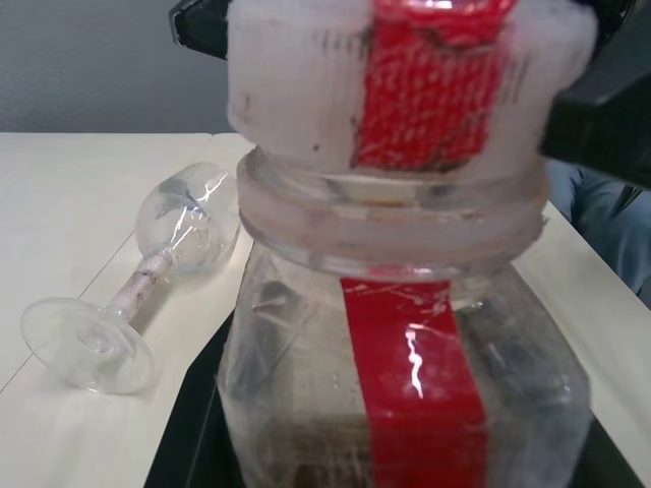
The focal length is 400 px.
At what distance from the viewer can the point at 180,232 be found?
1.013ft

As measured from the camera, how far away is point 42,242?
353 millimetres

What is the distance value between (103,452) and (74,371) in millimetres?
58

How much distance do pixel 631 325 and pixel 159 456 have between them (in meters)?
0.30

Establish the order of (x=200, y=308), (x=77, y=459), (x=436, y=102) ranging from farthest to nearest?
(x=200, y=308), (x=77, y=459), (x=436, y=102)

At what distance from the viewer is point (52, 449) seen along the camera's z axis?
0.20 metres

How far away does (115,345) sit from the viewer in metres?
0.23

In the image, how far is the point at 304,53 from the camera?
0.06 m

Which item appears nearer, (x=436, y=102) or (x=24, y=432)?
(x=436, y=102)

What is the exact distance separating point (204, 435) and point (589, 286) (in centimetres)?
31.5

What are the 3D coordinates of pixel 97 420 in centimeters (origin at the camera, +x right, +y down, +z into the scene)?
(-12.2, 9.3, 21.0)

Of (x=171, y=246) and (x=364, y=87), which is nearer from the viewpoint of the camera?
(x=364, y=87)

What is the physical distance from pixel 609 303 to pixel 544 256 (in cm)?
5.9

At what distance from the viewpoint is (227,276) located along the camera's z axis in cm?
30.1

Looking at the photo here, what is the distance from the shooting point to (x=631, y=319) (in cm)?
26.4

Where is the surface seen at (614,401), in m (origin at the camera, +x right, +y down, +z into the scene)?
(0.154, 0.084, 0.214)

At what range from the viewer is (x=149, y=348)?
24.4cm

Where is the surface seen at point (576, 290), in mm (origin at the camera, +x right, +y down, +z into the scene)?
(179, 32, 289)

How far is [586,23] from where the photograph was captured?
0.06 metres

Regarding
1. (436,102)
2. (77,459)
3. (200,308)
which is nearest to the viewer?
(436,102)

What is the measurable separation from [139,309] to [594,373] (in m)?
0.29

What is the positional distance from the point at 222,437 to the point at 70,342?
0.709ft

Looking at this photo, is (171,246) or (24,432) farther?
(171,246)
